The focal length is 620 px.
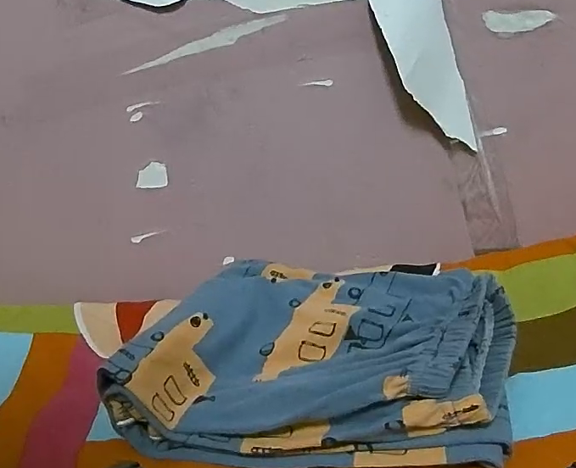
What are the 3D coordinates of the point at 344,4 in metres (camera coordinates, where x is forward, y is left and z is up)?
(0.503, -0.043, 0.191)

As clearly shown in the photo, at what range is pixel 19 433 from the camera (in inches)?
13.78

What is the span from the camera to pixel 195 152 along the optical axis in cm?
52.9

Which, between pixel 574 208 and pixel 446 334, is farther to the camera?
pixel 574 208

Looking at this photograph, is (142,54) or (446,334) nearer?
(446,334)

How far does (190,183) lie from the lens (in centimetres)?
53.5

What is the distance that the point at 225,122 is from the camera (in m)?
0.53

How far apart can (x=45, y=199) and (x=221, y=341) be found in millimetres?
263

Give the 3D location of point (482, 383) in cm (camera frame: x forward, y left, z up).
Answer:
(30.2, -9.7, -7.4)

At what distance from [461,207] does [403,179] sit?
0.06 metres

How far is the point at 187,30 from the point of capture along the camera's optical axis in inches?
19.99

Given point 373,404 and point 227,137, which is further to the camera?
point 227,137

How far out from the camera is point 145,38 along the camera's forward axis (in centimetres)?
50.8

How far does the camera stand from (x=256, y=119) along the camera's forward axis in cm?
52.4

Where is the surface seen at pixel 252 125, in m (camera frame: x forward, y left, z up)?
(0.525, 0.030, 0.091)

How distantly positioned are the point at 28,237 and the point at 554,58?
49.1cm

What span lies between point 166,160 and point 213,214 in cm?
6.1

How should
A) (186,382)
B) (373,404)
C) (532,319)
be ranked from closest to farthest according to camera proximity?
(373,404) → (186,382) → (532,319)

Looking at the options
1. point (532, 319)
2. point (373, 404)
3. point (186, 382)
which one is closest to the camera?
point (373, 404)

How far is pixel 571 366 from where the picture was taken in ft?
1.11

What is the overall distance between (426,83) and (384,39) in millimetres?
51

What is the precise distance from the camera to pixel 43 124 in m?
0.52

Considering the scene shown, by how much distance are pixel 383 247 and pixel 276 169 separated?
11.4 centimetres
